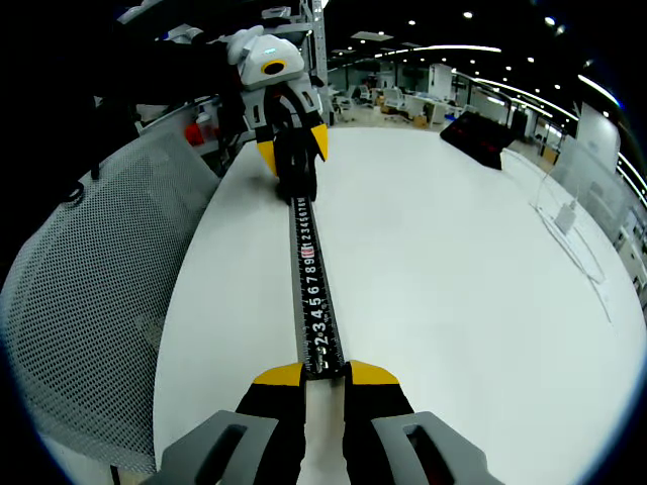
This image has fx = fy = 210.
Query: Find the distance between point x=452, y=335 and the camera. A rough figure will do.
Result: 5 inches
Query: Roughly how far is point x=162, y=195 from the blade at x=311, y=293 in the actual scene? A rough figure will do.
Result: 10 inches
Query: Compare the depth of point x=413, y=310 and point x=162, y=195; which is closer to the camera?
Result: point x=413, y=310
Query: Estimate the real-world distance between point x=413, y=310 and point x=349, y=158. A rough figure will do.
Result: 12 inches
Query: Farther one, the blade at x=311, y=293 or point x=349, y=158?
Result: point x=349, y=158
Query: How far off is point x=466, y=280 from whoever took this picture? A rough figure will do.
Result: 7 inches
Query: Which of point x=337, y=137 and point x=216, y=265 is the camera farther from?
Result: point x=337, y=137
